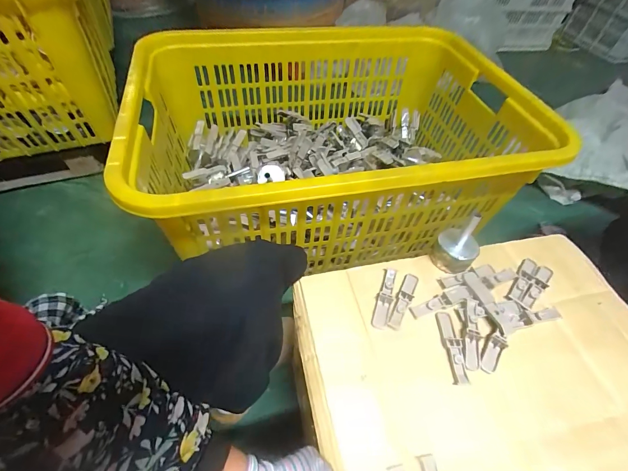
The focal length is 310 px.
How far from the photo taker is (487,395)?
39.9cm

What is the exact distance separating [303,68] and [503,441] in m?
0.932

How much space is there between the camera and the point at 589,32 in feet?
6.201

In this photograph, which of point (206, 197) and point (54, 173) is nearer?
point (206, 197)

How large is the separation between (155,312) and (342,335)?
287 millimetres

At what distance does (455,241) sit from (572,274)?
210 millimetres

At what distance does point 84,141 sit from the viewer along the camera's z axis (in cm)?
82.0

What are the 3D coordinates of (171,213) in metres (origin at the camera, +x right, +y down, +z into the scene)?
(-0.192, -0.029, 0.422)

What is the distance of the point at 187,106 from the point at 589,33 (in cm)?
242.2

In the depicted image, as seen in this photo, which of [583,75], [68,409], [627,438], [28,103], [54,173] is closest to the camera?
[68,409]

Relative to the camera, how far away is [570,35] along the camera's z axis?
1948mm

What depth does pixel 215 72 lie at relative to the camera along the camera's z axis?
31.02 inches

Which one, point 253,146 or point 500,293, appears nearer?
point 500,293

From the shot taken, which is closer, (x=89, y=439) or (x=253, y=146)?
(x=89, y=439)

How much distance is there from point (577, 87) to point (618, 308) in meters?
1.536

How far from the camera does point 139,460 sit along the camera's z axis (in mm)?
248

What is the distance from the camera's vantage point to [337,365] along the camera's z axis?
41.7 centimetres

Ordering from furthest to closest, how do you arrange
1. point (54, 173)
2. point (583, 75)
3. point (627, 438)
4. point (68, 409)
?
1. point (583, 75)
2. point (54, 173)
3. point (627, 438)
4. point (68, 409)

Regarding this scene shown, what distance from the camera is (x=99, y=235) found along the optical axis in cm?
84.5

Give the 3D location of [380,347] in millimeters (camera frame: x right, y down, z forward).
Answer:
(91, 154, 429)

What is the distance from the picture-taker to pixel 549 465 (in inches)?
14.09

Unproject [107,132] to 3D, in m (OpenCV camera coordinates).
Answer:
(-0.548, -0.274, 0.835)

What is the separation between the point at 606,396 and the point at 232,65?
0.943 meters
